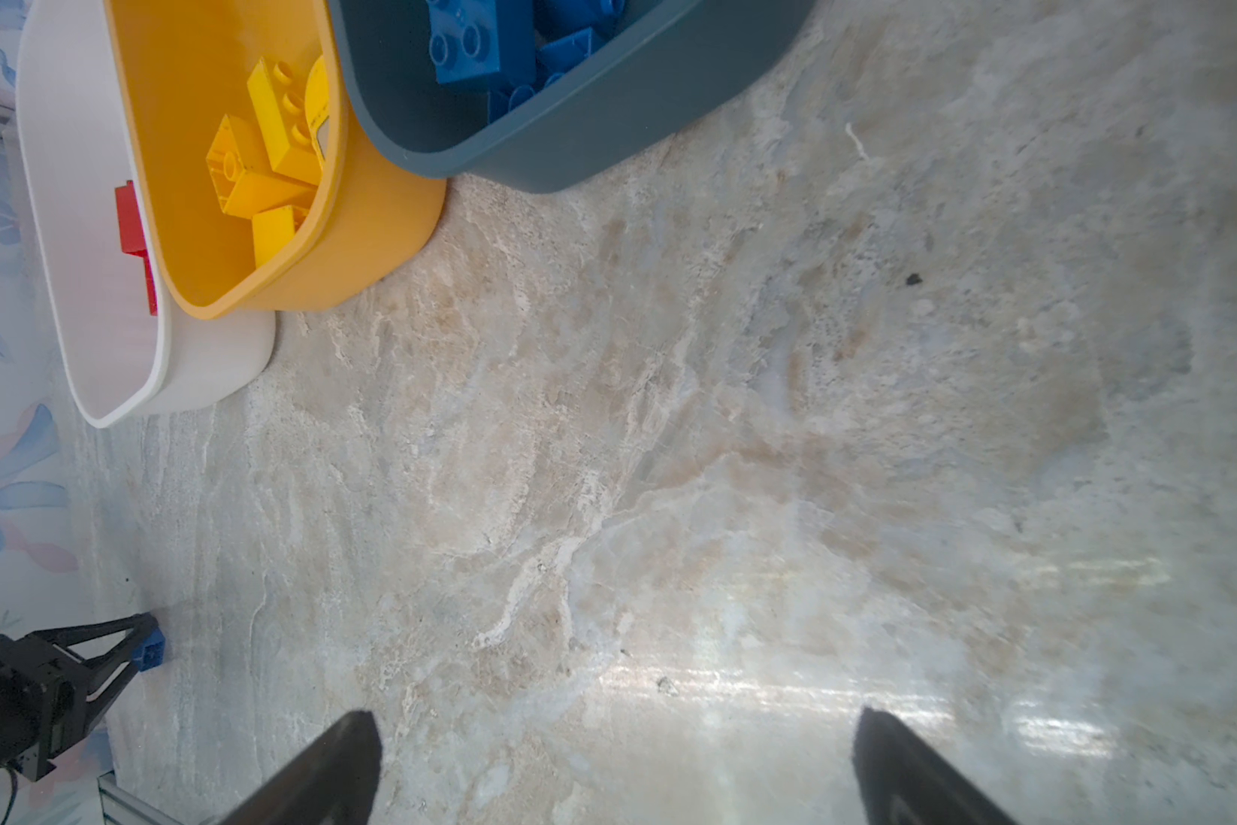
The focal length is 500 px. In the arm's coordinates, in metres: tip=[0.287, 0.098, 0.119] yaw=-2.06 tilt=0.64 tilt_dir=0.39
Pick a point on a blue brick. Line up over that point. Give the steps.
Blue brick: pixel (482, 32)
Where the gripper would land: (755, 576)
Offset right in the picture ≈ -0.079 m
Offset up in the picture ≈ 0.173 m
Picture right, in the arm's axes = (cos(yaw), sin(yaw)) = (cos(-2.06), sin(-2.06)) = (-0.470, -0.883)
Picture up, in the arm's axes = (-sin(yaw), cos(yaw)) = (0.883, -0.470)
Move = offset right × picture right + offset up × picture up = -0.079 × (-0.470, -0.883) + 0.173 × (0.883, -0.470) = (0.190, -0.012) m
Target = tip + move = (0.287, 0.098) + (0.190, -0.012) = (0.477, 0.086) m
Length of the move = √(0.190² + (-0.012)²) = 0.190 m
Lined up before the move (within 0.02 m)? 0.190 ≥ 0.02, so no
